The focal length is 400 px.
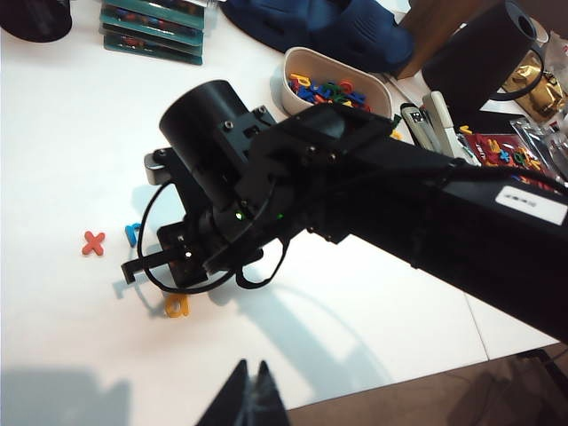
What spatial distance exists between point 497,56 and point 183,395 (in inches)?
28.74

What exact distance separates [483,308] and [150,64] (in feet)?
1.920

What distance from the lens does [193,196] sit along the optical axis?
1.141 feet

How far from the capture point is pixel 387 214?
0.190 m

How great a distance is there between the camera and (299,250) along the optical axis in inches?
20.20

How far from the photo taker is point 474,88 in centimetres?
76.8

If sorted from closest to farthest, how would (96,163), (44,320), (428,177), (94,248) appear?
(428,177), (44,320), (94,248), (96,163)

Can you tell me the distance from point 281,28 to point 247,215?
18.61 inches

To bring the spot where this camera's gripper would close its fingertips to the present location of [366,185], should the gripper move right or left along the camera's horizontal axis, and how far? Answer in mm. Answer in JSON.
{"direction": "right", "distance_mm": 45}

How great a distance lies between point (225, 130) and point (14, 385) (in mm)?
291

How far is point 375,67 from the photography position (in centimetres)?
67.2

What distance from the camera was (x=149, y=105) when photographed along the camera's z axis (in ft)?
1.706

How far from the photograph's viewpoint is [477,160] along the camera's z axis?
0.739 metres

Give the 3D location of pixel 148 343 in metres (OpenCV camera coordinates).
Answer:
(-0.141, 0.127, 0.398)

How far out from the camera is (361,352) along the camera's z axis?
1.590 ft

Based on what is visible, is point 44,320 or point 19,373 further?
point 44,320

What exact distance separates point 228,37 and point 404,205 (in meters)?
0.547

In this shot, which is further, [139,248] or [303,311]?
[303,311]

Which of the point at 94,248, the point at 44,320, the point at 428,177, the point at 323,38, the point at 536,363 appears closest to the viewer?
the point at 428,177

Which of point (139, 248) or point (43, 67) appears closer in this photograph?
point (139, 248)

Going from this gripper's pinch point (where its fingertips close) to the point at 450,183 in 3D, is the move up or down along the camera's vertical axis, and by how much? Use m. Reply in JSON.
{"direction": "up", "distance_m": 0.051}

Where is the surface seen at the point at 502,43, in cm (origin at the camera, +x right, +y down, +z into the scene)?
(36.6, -29.5, 70.1)

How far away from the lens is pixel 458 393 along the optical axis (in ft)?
4.525

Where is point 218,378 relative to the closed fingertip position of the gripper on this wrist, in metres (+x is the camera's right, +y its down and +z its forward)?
(-0.064, 0.128, 0.314)

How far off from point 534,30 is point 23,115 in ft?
2.654

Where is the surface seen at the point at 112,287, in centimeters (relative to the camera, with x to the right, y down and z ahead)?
(-18.0, 7.4, 40.7)

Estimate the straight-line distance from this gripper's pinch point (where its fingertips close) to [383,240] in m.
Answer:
0.118
